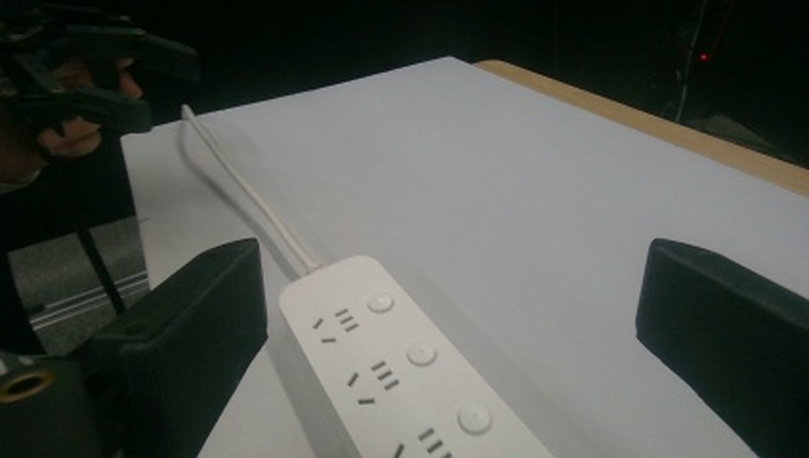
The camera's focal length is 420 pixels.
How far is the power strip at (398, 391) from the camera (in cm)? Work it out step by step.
True size ≈ 6.8 cm
Opposite edges: (349, 436), (451, 344)
Size in pixels = √((451 - 349)² + (436 - 344)²) = 137 px
Depth = focal length × true size / size in pixels = 420 × 6.8 / 137 = 20.8 cm
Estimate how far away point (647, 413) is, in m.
0.221
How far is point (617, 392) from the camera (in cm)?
23.1
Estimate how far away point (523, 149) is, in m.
0.451
